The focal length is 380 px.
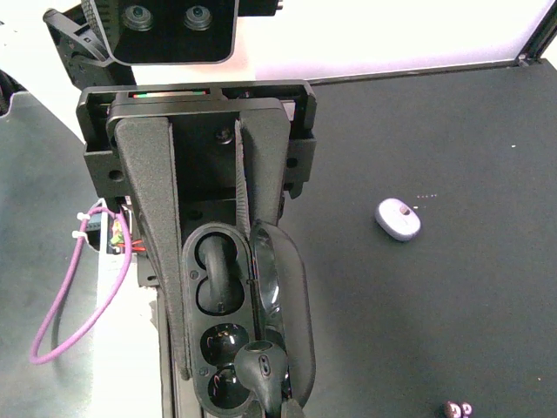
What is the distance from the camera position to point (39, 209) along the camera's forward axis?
1.651 feet

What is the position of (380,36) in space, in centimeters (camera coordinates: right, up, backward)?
(19.2, 32.6, -71.7)

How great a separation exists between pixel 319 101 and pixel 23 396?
581 mm

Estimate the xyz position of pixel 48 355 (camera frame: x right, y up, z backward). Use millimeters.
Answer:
(-252, -161, -399)

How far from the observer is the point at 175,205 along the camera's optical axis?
0.133 m

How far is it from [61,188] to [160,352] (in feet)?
0.925

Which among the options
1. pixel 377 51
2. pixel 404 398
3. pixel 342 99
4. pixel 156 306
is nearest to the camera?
pixel 404 398

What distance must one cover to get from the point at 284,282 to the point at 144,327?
368mm

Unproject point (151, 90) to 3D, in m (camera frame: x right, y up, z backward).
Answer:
(-0.053, 0.050, -0.155)

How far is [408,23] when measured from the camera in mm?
706

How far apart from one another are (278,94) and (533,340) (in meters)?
0.467

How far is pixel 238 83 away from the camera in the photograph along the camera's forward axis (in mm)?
162

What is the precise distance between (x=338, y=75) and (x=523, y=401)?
0.618m

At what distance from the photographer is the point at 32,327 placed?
419 millimetres

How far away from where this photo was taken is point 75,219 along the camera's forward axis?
49.9 cm

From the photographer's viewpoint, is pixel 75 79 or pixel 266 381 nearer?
pixel 266 381

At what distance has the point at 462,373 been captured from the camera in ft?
1.411

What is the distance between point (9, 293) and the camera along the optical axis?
1.438 feet

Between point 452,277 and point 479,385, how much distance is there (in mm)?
128

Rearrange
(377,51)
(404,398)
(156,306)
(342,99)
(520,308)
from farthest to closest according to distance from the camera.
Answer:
(377,51) → (342,99) → (520,308) → (156,306) → (404,398)

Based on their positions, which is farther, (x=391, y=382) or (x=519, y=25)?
(x=519, y=25)

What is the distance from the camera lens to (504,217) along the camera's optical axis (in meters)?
0.550

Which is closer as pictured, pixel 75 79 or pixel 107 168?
pixel 107 168
